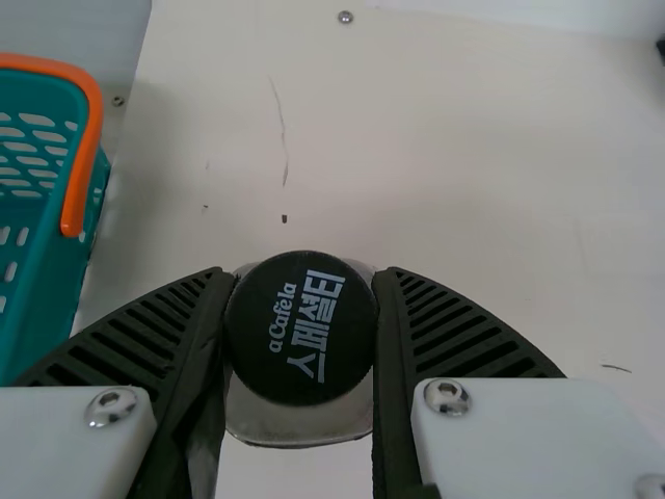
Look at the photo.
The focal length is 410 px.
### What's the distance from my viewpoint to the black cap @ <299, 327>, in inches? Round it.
approx. 4 inches

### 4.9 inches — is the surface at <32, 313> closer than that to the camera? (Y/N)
N

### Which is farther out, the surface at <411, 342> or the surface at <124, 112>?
the surface at <124, 112>

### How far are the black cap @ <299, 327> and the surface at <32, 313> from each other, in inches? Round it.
approx. 7 inches

